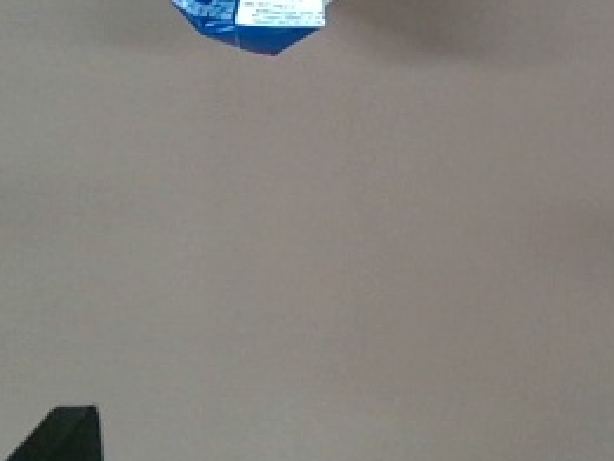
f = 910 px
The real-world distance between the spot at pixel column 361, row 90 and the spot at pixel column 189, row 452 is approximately 29 centimeters.
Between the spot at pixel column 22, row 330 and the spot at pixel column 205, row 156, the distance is 18 centimeters.
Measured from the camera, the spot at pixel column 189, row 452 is 68 centimeters away.
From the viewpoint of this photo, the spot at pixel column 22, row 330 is 66 centimeters away.
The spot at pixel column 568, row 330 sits 61 centimeters from the camera.
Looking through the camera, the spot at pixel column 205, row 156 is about 60 centimeters away.
